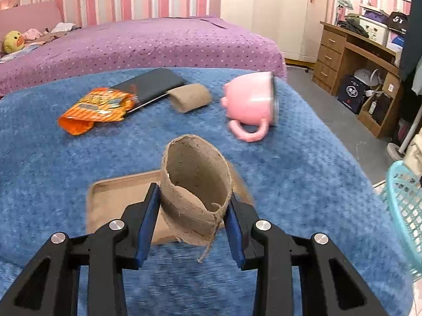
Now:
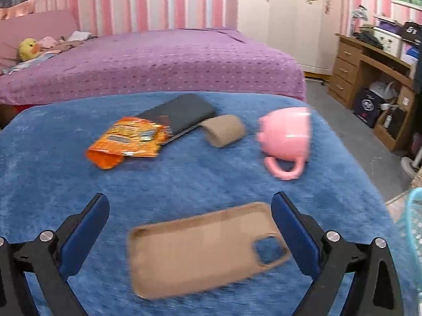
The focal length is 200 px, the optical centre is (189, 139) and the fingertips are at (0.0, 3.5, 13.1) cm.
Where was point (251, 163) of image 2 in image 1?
[215, 126]
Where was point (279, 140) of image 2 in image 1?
[242, 104]
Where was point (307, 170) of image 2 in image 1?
[274, 133]
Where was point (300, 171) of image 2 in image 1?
[264, 132]
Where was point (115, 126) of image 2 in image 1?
[86, 96]
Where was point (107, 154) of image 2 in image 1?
[77, 120]
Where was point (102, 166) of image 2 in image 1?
[72, 133]
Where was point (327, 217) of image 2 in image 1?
[296, 177]
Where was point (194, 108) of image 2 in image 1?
[163, 79]
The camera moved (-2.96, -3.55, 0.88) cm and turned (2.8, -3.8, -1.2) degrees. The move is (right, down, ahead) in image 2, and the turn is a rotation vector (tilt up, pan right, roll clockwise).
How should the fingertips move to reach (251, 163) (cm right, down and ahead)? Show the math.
Match in image 1: (215, 126)
Lens distortion: small
Without the rotation = (215, 126) rotated by (-2.8, 3.8, 1.2) degrees = (229, 136)
Parallax in y = 136 - 163 = -27 px
Pixels from centre = 136 - 139 = -3 px
Depth = (focal length × move down - pixels from centre × move ahead) / parallax = (200 × (-3.55) - (-3) × 0.88) / (-27) = (-710 - (-2.64)) / (-27) = -707.36 / (-27) = 26.2 cm
Right of the camera ≈ 8.5 cm
Down from the camera ≈ 3.3 cm
From the fingertips = (right, down, depth) - fingertips = (8.5, 3.3, 26.2) - (0.0, 3.5, 13.1) = (8.5, -0.2, 13.1) cm
Between the fingers? no
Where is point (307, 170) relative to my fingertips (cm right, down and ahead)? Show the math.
Match in image 1: (274, 133)
Lens distortion: too large to triangulate
Estimated depth ≈ 23.6 cm
Right of the camera ≈ 16.2 cm
Down from the camera ≈ 4.2 cm
From the fingertips = (right, down, depth) - fingertips = (16.2, 4.2, 23.6) - (0.0, 3.5, 13.1) = (16.2, 0.7, 10.5) cm
Between the fingers? no
